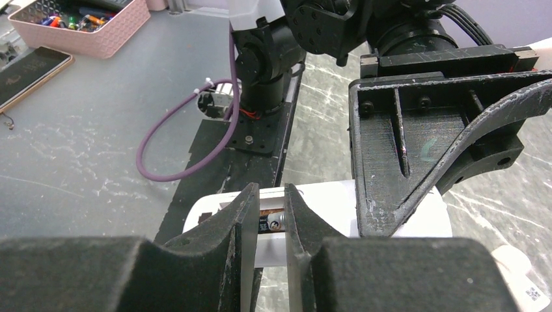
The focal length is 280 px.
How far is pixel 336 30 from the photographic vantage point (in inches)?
9.21

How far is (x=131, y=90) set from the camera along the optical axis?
464 millimetres

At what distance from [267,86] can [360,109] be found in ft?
0.802

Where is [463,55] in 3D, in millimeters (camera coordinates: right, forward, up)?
(100, 153, 54)

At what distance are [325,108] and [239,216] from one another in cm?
39.0

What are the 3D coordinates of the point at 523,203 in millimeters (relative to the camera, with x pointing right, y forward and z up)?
(322, 371, -65)

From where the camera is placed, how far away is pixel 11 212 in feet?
1.081

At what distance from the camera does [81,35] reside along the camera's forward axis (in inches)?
18.89

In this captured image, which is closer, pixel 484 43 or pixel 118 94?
pixel 484 43

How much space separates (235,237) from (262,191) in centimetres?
8.1

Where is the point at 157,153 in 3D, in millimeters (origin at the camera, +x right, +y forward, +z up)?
(-170, 388, 2)

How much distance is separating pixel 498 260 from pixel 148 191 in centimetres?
40.4

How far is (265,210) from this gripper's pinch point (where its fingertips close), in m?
0.013

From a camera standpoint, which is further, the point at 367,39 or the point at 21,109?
the point at 21,109

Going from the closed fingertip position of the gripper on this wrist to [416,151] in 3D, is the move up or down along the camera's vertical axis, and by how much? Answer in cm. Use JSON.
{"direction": "up", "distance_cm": 2.0}

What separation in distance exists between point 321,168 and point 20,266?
1.214 ft

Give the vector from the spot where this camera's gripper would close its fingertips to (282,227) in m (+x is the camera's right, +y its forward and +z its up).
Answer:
(0.007, 0.000, -0.020)

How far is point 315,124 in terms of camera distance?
441 millimetres

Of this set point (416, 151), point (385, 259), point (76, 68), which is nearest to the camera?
point (385, 259)

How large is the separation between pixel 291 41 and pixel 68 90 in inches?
15.04

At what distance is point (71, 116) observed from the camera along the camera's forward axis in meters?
0.424

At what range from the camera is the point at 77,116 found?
0.426 meters

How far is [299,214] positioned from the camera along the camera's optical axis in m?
0.099

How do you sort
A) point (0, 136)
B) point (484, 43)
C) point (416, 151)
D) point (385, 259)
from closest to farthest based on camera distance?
1. point (385, 259)
2. point (416, 151)
3. point (484, 43)
4. point (0, 136)

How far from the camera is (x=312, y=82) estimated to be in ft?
1.649

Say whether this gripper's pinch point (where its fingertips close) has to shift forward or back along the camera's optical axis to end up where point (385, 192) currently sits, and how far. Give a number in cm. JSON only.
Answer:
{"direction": "back", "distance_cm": 1.8}

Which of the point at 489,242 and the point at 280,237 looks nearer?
the point at 280,237
